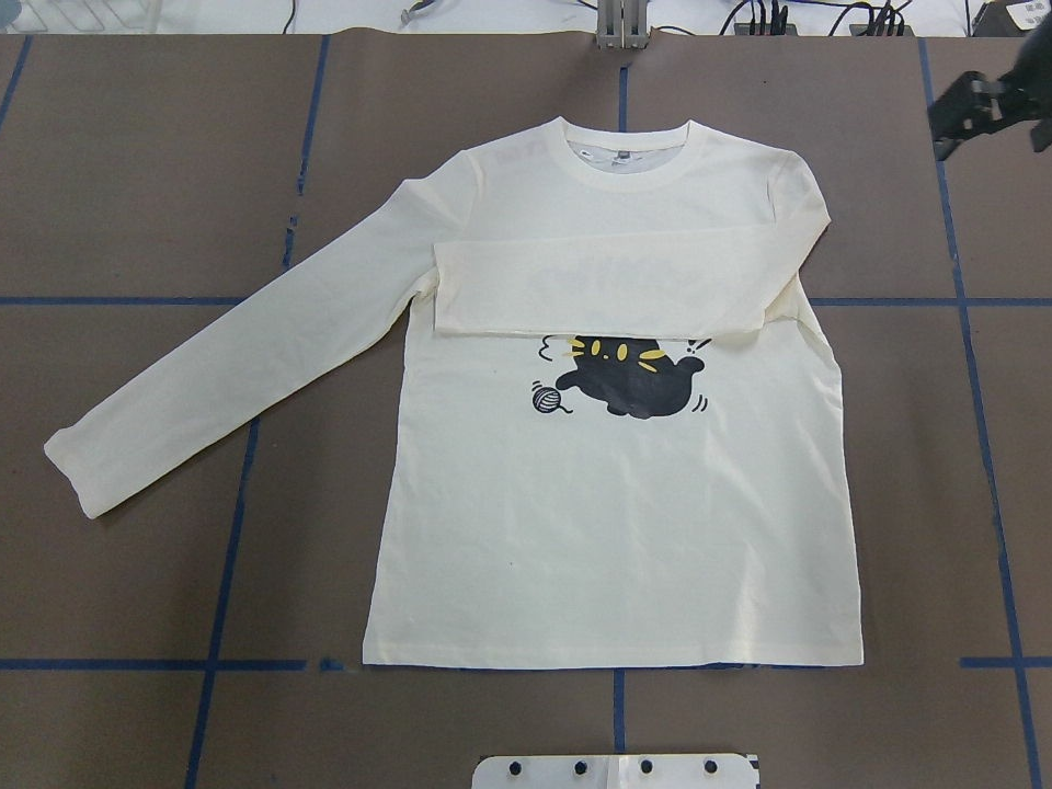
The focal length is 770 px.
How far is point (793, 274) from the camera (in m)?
0.885
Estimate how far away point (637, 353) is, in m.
0.868
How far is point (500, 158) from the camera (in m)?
0.969
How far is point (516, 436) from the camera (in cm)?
83.9
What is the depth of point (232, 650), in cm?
76.0
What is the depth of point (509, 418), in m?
0.849
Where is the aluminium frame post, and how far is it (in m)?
(621, 24), 0.990 m
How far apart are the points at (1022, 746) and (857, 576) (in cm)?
21.5
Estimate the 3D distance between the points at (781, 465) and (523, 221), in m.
0.424
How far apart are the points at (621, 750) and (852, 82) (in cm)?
86.2
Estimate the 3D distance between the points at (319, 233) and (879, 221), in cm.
68.3
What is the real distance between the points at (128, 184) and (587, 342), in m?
0.607
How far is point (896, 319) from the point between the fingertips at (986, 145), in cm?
25.2
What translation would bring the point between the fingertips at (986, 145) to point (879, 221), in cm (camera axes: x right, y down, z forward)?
-1.5, 1.0, 25.8
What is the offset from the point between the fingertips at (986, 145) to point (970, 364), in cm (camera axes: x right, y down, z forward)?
6.8, 18.7, 19.1
